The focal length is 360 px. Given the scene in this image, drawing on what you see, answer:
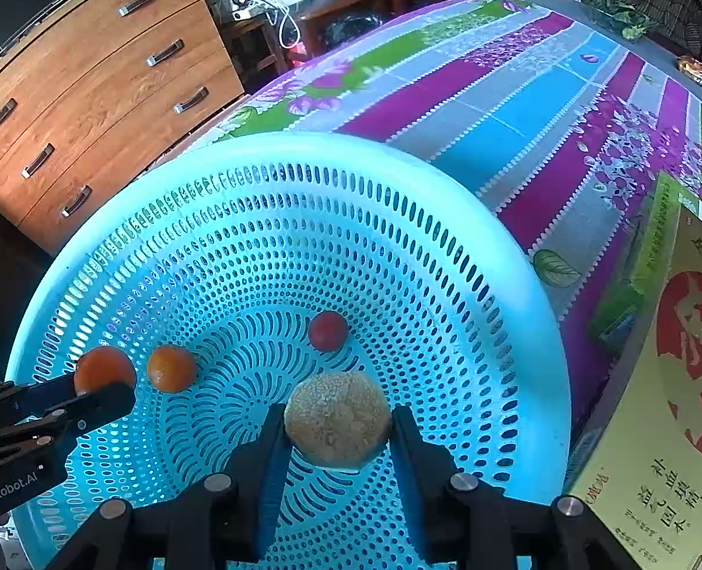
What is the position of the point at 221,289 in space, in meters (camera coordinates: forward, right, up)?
(0.293, -0.110, -0.002)

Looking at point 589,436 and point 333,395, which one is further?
point 589,436

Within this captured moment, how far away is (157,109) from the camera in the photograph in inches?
32.01

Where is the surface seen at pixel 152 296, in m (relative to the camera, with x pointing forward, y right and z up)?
(0.275, -0.171, -0.006)

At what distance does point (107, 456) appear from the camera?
0.694ft

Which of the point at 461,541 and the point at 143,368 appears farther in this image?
the point at 143,368

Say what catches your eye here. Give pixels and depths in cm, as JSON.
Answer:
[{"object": "dresser", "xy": [80, 112], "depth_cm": 64.5}]

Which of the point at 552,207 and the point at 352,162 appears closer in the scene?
the point at 352,162

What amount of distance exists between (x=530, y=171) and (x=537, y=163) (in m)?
0.018

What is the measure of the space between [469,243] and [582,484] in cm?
13.3

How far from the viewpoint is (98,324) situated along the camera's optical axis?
23.9 centimetres

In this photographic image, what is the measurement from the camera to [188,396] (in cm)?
25.7

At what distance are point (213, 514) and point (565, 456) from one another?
133 mm

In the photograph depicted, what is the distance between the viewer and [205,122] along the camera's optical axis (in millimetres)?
956

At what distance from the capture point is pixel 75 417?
0.399 feet

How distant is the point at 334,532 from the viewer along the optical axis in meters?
0.197

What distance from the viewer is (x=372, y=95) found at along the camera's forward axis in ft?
1.376

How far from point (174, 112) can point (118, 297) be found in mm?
857
